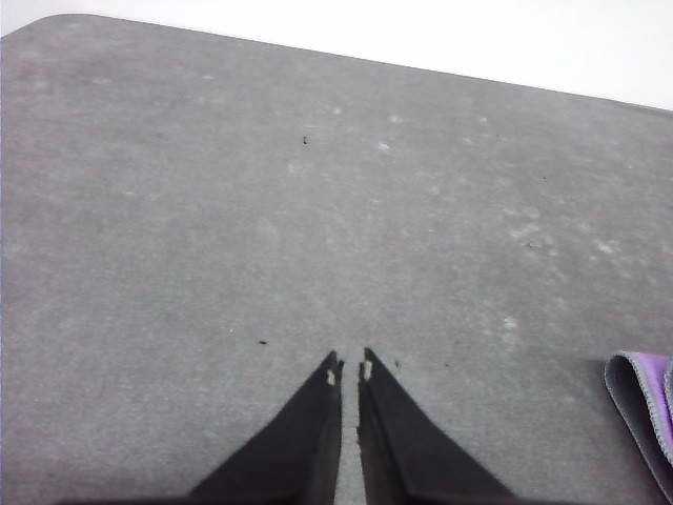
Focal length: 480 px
Is the spot at (449, 349) further away from the camera than the spot at (77, 127)? Return a boolean.

False

Need depth of the spot at (567, 201) from the camera. [millimetres] Number only.

444

Tell me how far into the scene the spot at (620, 404) sits, measured from the camera. [millimetres] Number only.

259

